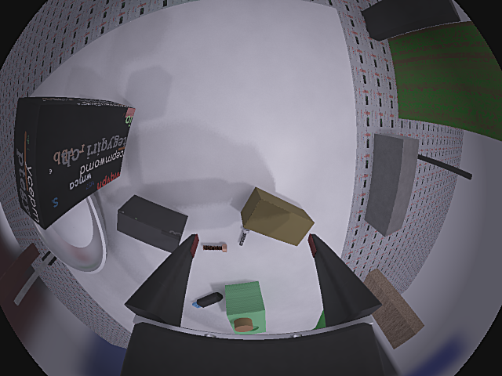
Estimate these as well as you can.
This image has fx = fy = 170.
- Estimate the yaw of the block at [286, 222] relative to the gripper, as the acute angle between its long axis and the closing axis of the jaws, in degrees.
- 29 deg
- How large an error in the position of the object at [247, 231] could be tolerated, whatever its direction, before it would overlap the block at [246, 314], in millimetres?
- 74 millimeters
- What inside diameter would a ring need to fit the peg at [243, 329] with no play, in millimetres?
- 23 millimeters
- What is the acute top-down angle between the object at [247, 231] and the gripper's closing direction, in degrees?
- 72 deg
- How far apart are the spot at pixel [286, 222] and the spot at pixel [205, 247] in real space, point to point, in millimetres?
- 91 millimeters
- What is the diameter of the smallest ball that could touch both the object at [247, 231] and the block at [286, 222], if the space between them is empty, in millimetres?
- 12 millimeters
